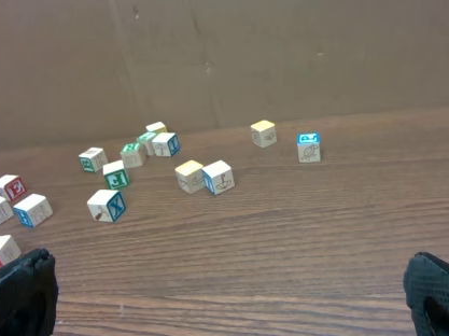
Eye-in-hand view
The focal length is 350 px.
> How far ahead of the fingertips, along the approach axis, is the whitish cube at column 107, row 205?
11.3 in
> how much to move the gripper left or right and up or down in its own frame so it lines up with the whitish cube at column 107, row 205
6.5 in left, then 7.1 in down
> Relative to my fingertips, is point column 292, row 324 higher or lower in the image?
lower
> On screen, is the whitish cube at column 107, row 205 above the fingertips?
yes
